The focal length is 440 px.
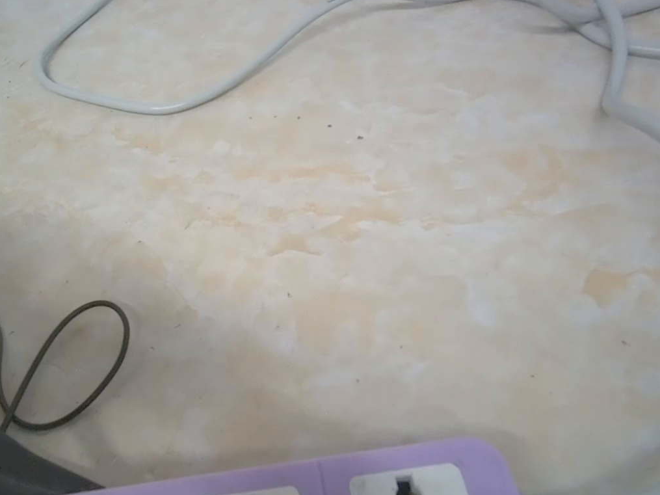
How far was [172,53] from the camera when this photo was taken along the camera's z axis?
34.7cm

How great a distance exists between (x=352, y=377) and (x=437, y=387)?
3.2cm

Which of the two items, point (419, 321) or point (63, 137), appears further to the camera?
point (63, 137)

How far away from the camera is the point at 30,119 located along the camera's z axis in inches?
11.80

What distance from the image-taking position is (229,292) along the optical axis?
0.205 metres

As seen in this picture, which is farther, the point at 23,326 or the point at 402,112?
the point at 402,112

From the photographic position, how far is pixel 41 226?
23.2 centimetres

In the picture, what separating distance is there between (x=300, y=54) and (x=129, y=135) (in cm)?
13.4

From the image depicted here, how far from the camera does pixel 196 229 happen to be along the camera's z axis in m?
0.230

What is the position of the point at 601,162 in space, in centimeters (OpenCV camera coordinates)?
(12.9, -3.6, 25.6)

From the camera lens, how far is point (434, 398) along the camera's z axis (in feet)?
0.573

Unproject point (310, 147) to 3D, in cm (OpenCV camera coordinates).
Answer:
(-1.4, -5.3, 27.1)

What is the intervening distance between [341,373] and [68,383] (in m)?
0.121

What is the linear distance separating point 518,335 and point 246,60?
25.5 centimetres

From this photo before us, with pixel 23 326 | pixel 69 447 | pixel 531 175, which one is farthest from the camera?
pixel 531 175

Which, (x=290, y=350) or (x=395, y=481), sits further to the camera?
(x=290, y=350)

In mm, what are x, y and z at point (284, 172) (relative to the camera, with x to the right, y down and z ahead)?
(-28, -39, 257)

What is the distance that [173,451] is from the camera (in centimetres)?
15.7

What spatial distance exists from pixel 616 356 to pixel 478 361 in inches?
1.95

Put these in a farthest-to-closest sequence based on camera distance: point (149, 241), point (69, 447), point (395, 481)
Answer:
point (149, 241) > point (69, 447) > point (395, 481)

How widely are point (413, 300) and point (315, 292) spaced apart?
4.3cm

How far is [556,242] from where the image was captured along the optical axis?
0.224m

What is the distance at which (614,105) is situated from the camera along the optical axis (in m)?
0.277
